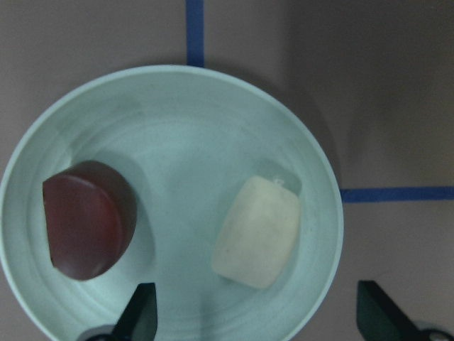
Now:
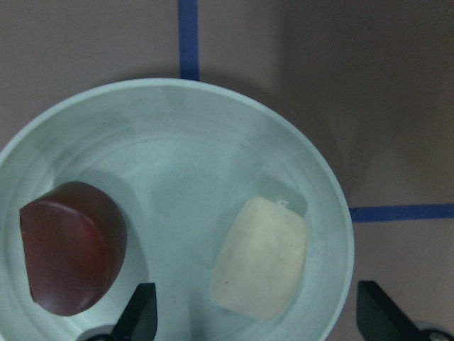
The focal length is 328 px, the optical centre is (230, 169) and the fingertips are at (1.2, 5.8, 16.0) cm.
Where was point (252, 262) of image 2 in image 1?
[250, 232]
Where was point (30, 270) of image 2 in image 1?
[51, 238]
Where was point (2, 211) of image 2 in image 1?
[25, 186]
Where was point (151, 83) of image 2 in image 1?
[161, 69]
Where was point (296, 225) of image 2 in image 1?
[290, 201]
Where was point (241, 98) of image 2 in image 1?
[242, 84]
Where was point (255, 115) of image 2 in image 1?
[254, 100]
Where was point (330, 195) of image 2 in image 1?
[323, 177]
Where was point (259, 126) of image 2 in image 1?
[258, 111]
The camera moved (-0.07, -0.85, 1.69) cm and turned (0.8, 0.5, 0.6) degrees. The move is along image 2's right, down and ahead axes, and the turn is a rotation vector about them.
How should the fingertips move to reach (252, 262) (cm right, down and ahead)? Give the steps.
Match in image 1: (250, 232)
Lens distortion: small
Corrected for the turn = (250, 232) rotated by (-0.8, -0.5, -0.6) degrees = (248, 237)
Disparity in y = 237 - 262 = -25 px
Pixels from centre = 237 - 169 = 68 px
Depth = (focal length · move down - pixels from centre · move ahead) / disparity = (328 · (-0.85) - 68 · 1.69) / (-25) = (-278.8 - 114.92) / (-25) = -393.72 / (-25) = 15.7 cm
Right of the camera = (x - centre x) · depth / focal length = (252 - 230) · 15.7 / 328 = 1.1 cm
Down from the camera = (y - centre y) · depth / focal length = (262 - 169) · 15.7 / 328 = 4.5 cm
Offset = (right, down, depth) - fingertips = (1.1, 4.5, 15.7) - (1.2, 5.8, 16.0) = (-0.1, -1.3, -0.3) cm
Would the fingertips close on that exact spot? maybe
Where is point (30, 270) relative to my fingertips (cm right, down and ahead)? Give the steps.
Match in image 1: (51, 238)
Lens distortion: small
Corrected for the turn = (51, 238) rotated by (-0.8, -0.5, -0.6) degrees = (47, 245)
Disparity in y = 245 - 270 = -25 px
Pixels from centre = 245 - 169 = 76 px
Depth = (focal length · move down - pixels from centre · move ahead) / disparity = (328 · (-0.85) - 76 · 1.69) / (-25) = (-278.8 - 128.44) / (-25) = -407.24 / (-25) = 16.3 cm
Right of the camera = (x - centre x) · depth / focal length = (30 - 230) · 16.3 / 328 = -9.9 cm
Down from the camera = (y - centre y) · depth / focal length = (270 - 169) · 16.3 / 328 = 5.0 cm
Offset = (right, down, depth) - fingertips = (-9.9, 5.0, 16.3) - (1.2, 5.8, 16.0) = (-11.1, -0.8, 0.3) cm
Would the fingertips close on that exact spot? no
